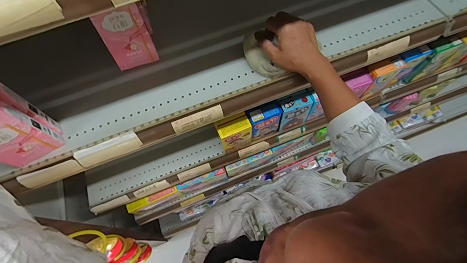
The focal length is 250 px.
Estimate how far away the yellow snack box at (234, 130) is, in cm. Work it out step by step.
Opposite edges: (220, 140), (252, 126)
True size ≈ 9.6 cm
Size in the image = √((252 − 220)² + (140 − 126)²) = 35 px
Depth = focal length × true size / size in the image = 250 × 9.6 / 35 = 68.6 cm
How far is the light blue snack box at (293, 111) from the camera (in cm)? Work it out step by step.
Opposite edges: (308, 93), (279, 131)
True size ≈ 13.7 cm
Size in the image = √((308 − 279)² + (131 − 93)²) = 48 px
Depth = focal length × true size / size in the image = 250 × 13.7 / 48 = 71.4 cm
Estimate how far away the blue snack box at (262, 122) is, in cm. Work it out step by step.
Opposite edges: (250, 122), (282, 111)
True size ≈ 9.7 cm
Size in the image = √((282 − 250)² + (122 − 111)²) = 34 px
Depth = focal length × true size / size in the image = 250 × 9.7 / 34 = 71.3 cm
